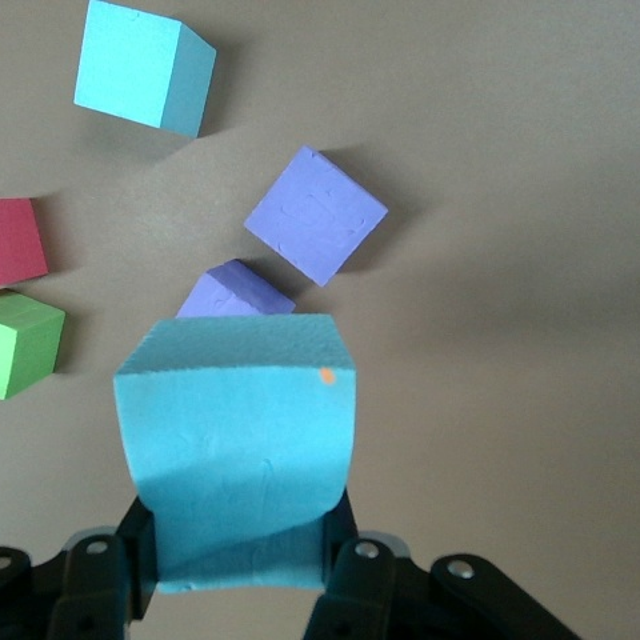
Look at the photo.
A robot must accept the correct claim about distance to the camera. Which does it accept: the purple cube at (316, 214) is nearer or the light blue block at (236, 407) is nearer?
the light blue block is nearer
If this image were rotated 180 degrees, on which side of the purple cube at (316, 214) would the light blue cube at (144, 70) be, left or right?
right
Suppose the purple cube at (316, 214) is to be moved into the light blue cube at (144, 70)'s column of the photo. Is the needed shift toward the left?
yes
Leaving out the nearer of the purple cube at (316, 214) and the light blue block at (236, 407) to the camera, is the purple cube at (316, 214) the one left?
yes
